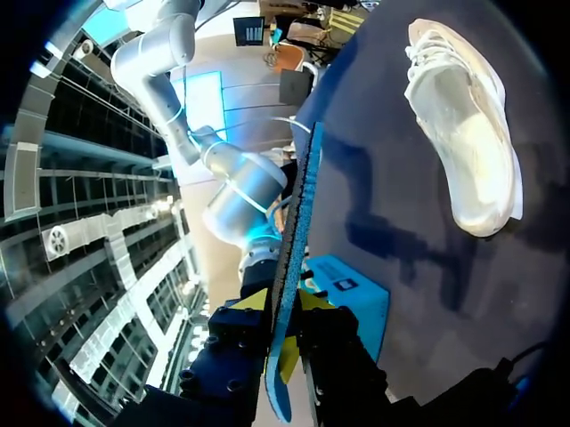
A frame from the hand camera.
1. Could you check which is nearer to the camera, the spot at pixel <264, 82> or the spot at pixel <426, 278>?
the spot at pixel <426, 278>
2. Is the spot at pixel <146, 298> nearer to the camera than the spot at pixel <146, 218>, or the other way round?
the spot at pixel <146, 298>
3. How far is the spot at pixel <186, 336> to the spot at pixel <426, 278>?
about 7.04 metres
4. In this picture, how far from the camera is the spot at pixel <433, 177>?
about 0.23 metres
5. How far into the scene is the spot at pixel <186, 336>, counting from the camera?
about 4.87 metres
